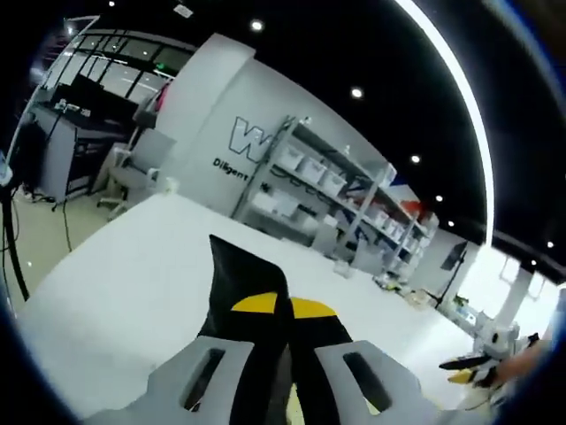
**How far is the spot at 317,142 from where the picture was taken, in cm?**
I'd say 236 centimeters.

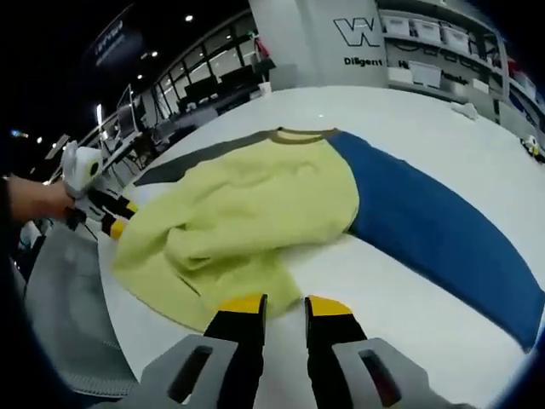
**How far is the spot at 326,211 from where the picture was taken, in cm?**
I'd say 16 centimeters.

